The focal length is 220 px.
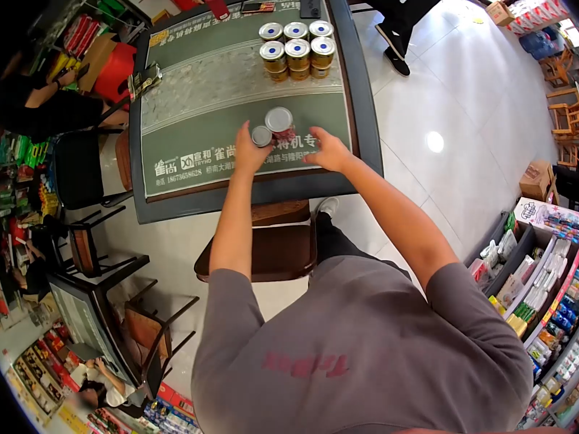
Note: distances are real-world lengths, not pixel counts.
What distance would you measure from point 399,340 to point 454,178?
1.598 meters

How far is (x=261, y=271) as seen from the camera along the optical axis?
60.2 centimetres

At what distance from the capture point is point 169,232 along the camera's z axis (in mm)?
1801

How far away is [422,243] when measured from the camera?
302 mm

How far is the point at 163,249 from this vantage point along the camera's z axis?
1793mm

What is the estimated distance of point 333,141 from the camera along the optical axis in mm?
476

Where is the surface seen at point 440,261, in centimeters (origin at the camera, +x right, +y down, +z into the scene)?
(22.8, 6.6, 27.5)

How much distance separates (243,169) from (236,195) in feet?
0.217

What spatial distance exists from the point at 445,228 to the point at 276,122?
153.0 centimetres

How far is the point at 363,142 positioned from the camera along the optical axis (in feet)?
2.095

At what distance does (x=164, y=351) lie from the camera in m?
1.156

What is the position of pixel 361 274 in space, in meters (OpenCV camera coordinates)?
(0.165, 0.132, 0.478)

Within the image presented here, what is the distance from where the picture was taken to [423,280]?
29.8cm

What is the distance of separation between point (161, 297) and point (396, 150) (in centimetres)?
230.8

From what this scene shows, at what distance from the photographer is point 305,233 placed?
0.738 metres

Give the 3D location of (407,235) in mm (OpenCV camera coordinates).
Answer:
(193, 30, 327)

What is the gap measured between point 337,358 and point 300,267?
0.391 metres
